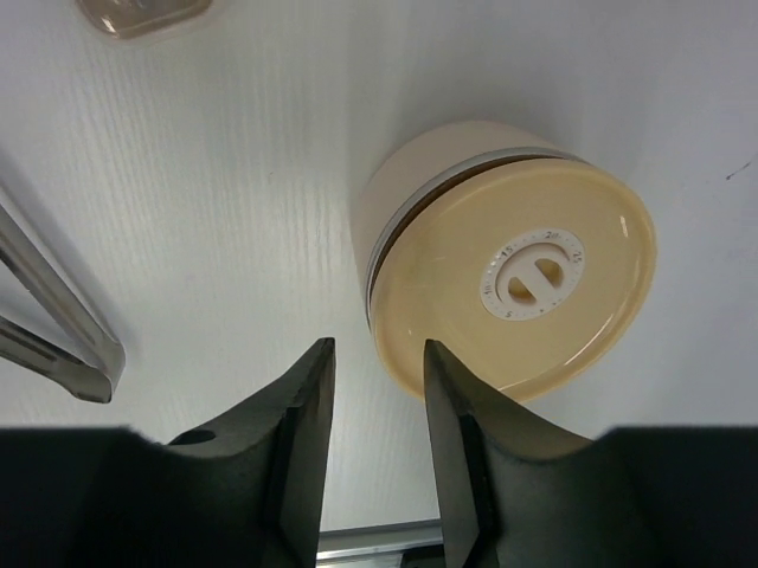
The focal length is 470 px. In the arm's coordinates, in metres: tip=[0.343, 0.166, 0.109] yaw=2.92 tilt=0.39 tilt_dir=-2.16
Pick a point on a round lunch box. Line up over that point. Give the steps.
Round lunch box: pixel (509, 278)
Going straight down, the gripper lands at: (367, 303)
Error right in the image ≈ 0.054 m
Error up in the image ≈ 0.007 m
Image right, in the arm's axes = (cos(yaw), sin(yaw)) = (cos(2.92), sin(2.92)) = (-0.976, 0.220)
Image up, in the arm's axes = (-sin(yaw), cos(yaw)) = (-0.220, -0.976)
Move = error right × image right + error up × image up = 0.054 × (-0.976, 0.220) + 0.007 × (-0.220, -0.976) = (-0.054, 0.005) m
Goal = tip + move = (0.343, 0.166) + (-0.054, 0.005) = (0.289, 0.171) m
Length of the move = √((-0.054)² + 0.005²) = 0.054 m
Lined up before moving (within 0.02 m)? 0.054 ≥ 0.02, so no
